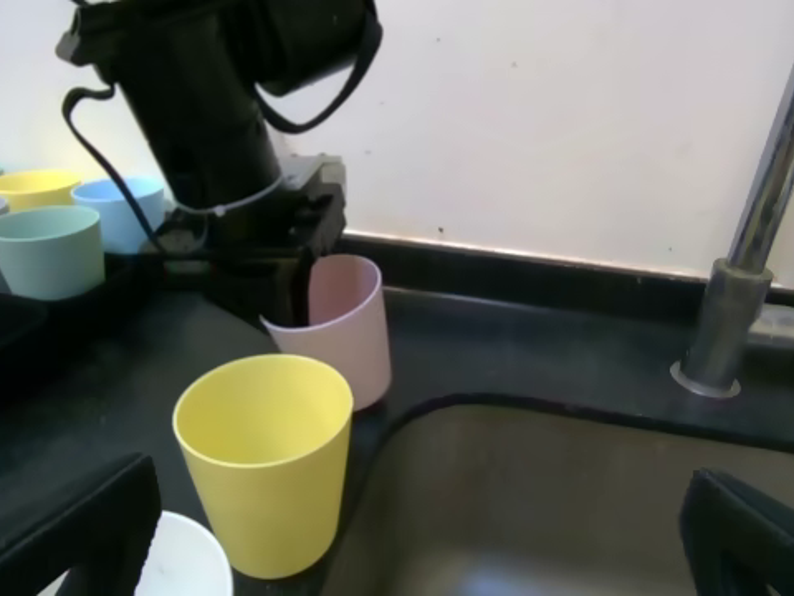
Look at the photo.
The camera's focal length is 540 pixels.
If the image were cropped to keep only x >= width / 2, would the yellow cup near (260, 421) be cut out?
Answer: Yes
If I'm facing the camera, should I look to my left or right of the pink cup near (341, 340) to find the faucet?
Answer: Left
To set a cup at the far right of the pair in the image, next to which object should it go, the faucet or the pink cup near (341, 340)?
Answer: The faucet
Sweeping your eyes across from the right edge, would the yellow cup near (260, 421) be seen after or before the midpoint?
Answer: After
In top-left-origin pixel coordinates, would checking whether the y of the faucet is below the y of the yellow cup near (260, 421) numerically return true?
Answer: Yes
